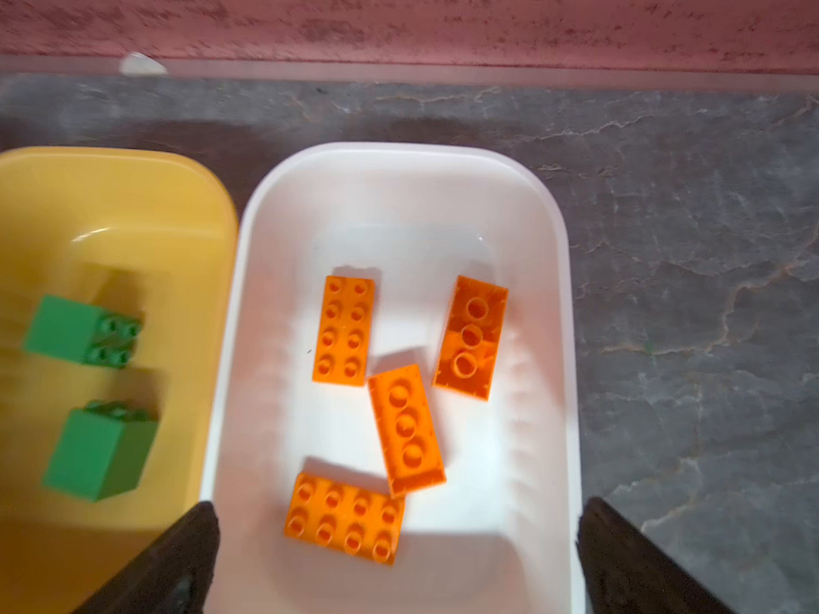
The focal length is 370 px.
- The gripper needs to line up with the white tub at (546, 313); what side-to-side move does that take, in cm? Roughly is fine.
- right 8 centimeters
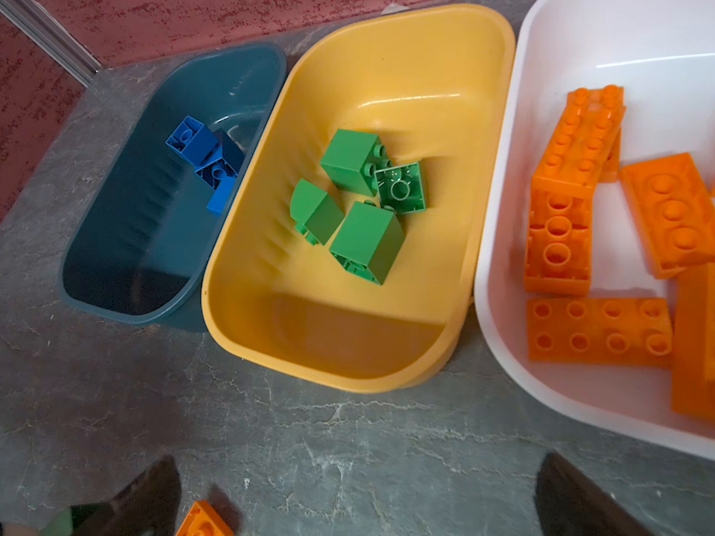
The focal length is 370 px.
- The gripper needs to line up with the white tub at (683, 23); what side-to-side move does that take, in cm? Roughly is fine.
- right 20 centimeters
